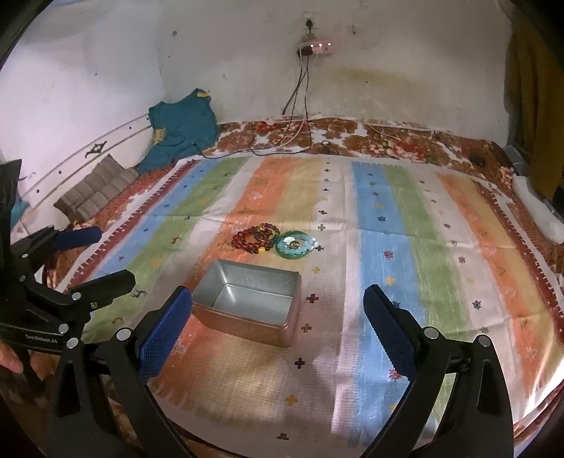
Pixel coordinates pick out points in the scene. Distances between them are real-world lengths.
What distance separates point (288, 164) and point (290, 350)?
0.59 metres

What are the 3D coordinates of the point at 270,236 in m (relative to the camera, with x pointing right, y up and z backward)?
(-0.022, -0.013, -0.462)

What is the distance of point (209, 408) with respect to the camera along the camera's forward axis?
191 millimetres

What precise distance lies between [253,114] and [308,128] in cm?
34.6

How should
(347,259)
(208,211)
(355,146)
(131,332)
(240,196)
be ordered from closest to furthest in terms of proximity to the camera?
1. (131,332)
2. (347,259)
3. (208,211)
4. (240,196)
5. (355,146)

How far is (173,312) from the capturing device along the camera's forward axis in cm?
8.8

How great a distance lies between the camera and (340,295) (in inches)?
12.97

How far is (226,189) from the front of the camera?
0.62 meters

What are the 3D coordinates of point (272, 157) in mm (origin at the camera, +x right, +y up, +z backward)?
(-32, 272, -776)

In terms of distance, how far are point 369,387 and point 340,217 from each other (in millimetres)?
362

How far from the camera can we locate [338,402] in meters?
0.20

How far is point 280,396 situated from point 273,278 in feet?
0.57

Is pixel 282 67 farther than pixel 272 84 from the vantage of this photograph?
No

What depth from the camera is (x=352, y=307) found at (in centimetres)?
31.0

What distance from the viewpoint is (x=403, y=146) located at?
0.77 m

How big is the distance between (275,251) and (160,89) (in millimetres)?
1350

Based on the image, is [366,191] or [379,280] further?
[366,191]

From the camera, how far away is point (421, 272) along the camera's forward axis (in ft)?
1.13

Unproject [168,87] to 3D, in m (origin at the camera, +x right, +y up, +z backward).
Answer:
(-0.731, 0.927, -1.035)

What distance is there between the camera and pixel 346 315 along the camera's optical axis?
299 millimetres

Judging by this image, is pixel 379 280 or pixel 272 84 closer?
pixel 379 280

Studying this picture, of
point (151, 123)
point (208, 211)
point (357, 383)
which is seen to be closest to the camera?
point (357, 383)

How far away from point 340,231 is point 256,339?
0.908 feet
